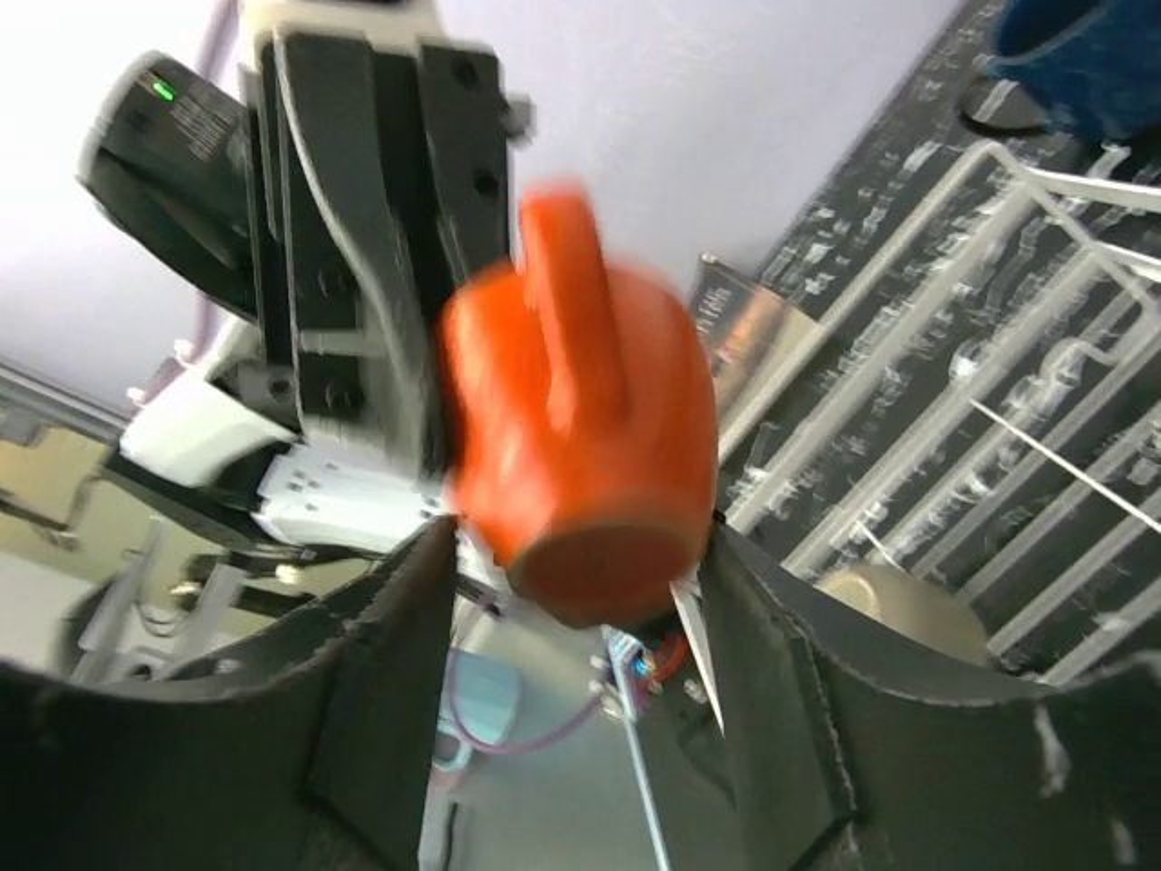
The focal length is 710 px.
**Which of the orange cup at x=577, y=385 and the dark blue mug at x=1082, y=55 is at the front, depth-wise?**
The orange cup.

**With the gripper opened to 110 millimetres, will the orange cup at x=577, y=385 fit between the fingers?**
Yes.

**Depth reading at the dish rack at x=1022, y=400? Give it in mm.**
384 millimetres.

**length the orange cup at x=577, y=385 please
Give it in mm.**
80 millimetres.

